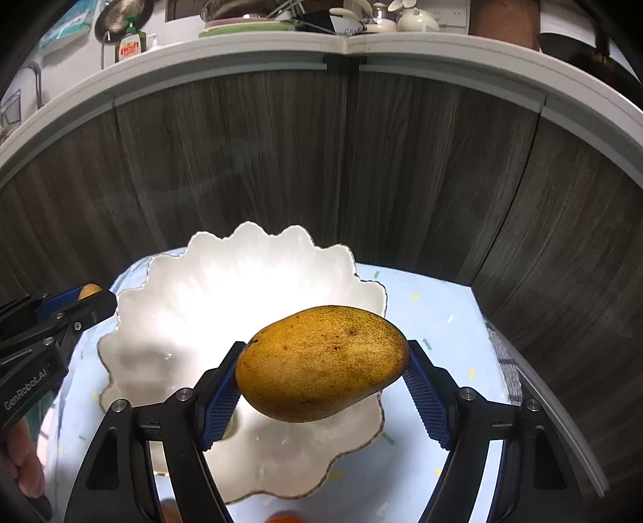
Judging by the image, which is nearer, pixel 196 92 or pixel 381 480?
pixel 381 480

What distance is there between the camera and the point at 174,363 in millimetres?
219

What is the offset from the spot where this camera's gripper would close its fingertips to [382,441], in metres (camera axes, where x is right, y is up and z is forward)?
(0.051, -0.113, 0.056)

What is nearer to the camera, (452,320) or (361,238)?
(452,320)

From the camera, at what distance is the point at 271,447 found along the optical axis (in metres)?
0.171

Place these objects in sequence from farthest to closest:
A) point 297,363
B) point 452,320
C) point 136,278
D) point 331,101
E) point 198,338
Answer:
point 331,101 → point 136,278 → point 452,320 → point 198,338 → point 297,363

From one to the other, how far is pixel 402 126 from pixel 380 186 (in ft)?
0.446

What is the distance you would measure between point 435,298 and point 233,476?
0.983ft

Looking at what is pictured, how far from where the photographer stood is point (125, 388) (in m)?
0.158

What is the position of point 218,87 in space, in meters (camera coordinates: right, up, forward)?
(-0.178, 0.315, 0.294)

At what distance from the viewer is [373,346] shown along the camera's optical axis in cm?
9.5

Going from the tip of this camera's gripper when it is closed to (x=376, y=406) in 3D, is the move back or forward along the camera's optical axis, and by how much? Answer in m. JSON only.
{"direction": "forward", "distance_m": 0.029}

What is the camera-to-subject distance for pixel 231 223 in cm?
48.7

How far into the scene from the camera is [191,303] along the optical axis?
265 mm

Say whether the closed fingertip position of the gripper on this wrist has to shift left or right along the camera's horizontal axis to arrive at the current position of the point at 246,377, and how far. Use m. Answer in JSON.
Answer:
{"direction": "left", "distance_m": 0.032}

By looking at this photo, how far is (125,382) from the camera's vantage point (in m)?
0.163

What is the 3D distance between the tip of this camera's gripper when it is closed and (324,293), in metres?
0.140

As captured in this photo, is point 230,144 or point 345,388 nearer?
point 345,388

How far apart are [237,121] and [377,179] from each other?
287 millimetres

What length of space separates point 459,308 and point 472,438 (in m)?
0.273

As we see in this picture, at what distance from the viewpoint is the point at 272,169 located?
46.0 centimetres

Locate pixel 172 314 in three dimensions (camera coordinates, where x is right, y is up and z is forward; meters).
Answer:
(-0.179, -0.043, 0.248)

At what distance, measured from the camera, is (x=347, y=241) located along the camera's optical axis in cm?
63.6

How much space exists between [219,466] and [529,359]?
0.418 metres

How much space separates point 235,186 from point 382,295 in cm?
37.5

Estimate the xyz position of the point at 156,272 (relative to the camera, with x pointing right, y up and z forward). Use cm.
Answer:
(-19.5, 0.6, 23.8)

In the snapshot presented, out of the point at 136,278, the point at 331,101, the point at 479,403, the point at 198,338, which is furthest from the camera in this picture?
the point at 331,101
